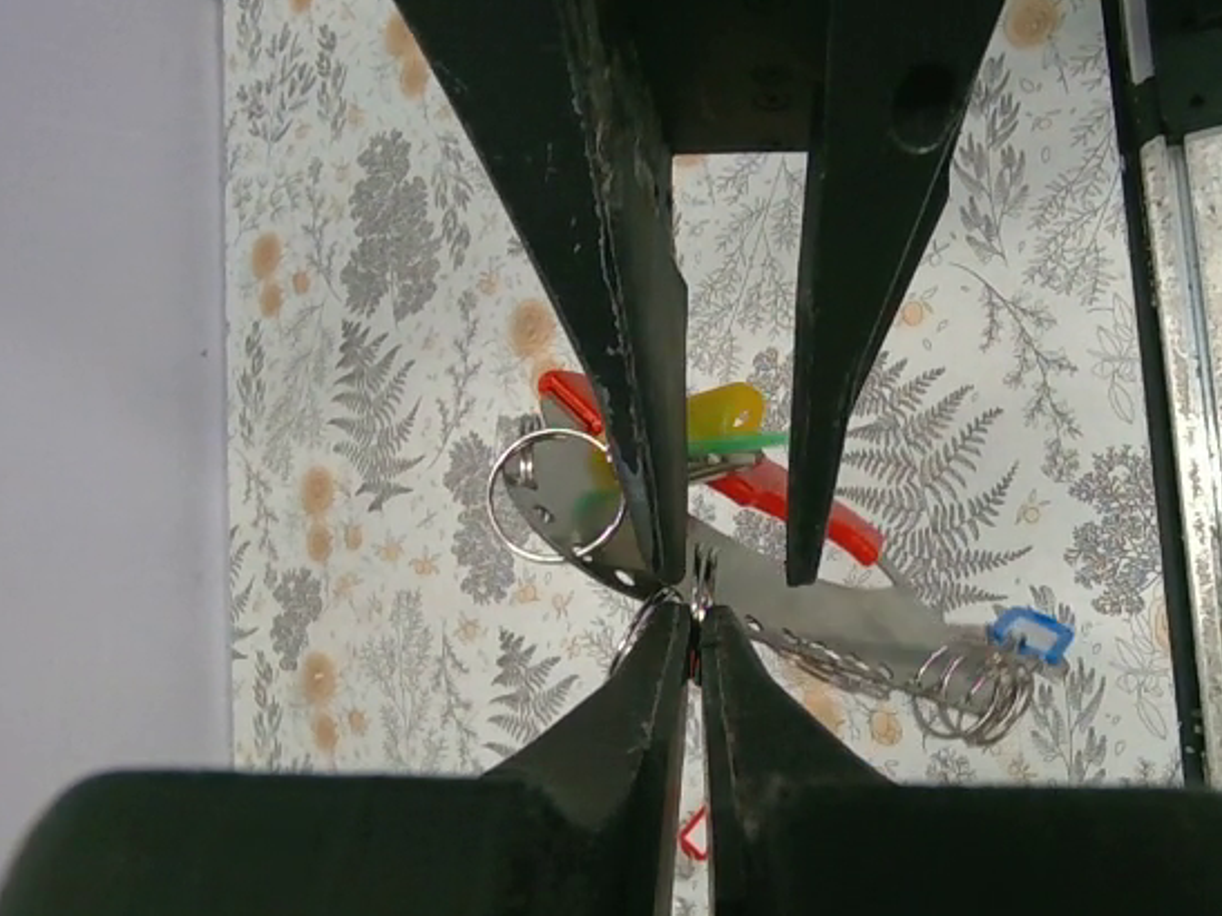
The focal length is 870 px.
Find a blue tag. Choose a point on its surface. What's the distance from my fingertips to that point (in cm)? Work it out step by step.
Where the fingertips would meet: pixel (682, 618), depth ≈ 14.9 cm
Blue tag: pixel (1039, 637), depth ≈ 42.8 cm
Ahead = object depth - fingertip depth = 42.8 - 14.9 = 27.9 cm
Right of the fingertips ≈ 17.0 cm
Down from the fingertips ≈ 4.5 cm
Total distance = sqrt(ahead^2 + right^2 + down^2) = sqrt(27.9^2 + 17.0^2 + 4.5^2) = 33.0 cm
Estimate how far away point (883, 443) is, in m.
0.474
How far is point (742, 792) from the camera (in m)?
0.071
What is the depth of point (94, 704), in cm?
65.8
